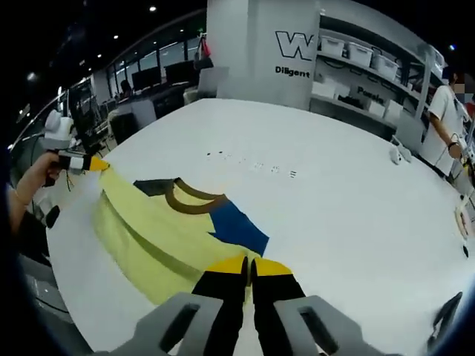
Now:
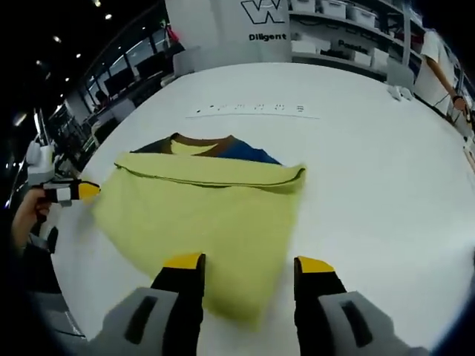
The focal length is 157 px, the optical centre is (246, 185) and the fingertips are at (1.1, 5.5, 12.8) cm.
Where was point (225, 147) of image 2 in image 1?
[216, 206]
